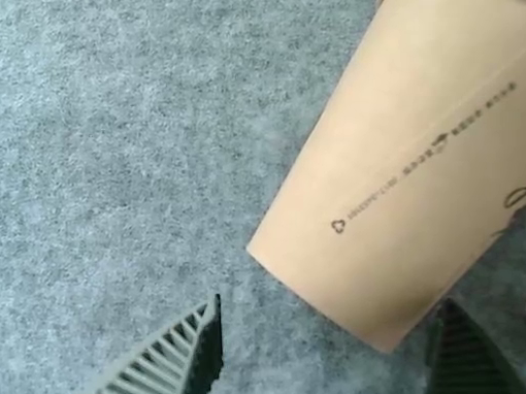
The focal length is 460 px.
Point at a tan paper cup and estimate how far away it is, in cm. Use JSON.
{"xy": [463, 99], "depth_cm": 10.6}
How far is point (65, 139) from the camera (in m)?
0.21
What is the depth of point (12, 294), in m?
0.20
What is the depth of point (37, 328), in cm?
19.0
